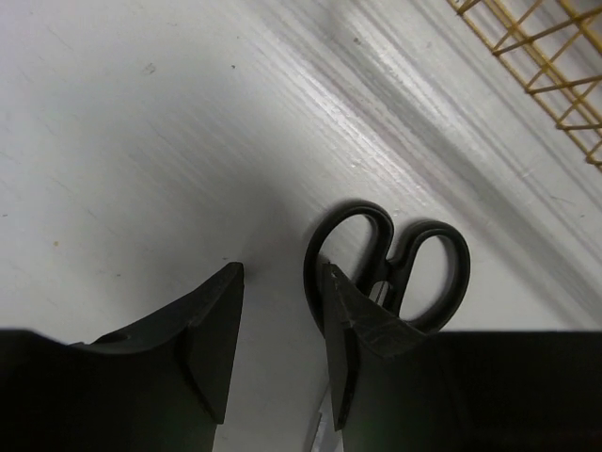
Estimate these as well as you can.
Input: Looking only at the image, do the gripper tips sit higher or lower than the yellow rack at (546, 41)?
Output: In the image, the gripper tips appear lower than the yellow rack at (546, 41).
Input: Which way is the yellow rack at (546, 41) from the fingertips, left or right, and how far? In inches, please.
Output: For the yellow rack at (546, 41): 3.7 inches right.
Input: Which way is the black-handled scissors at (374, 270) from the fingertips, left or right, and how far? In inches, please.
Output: For the black-handled scissors at (374, 270): 1.5 inches right.
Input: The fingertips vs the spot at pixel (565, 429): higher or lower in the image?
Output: The fingertips are higher in the image.
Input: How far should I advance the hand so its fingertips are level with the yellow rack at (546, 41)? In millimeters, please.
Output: 53 millimeters or so.
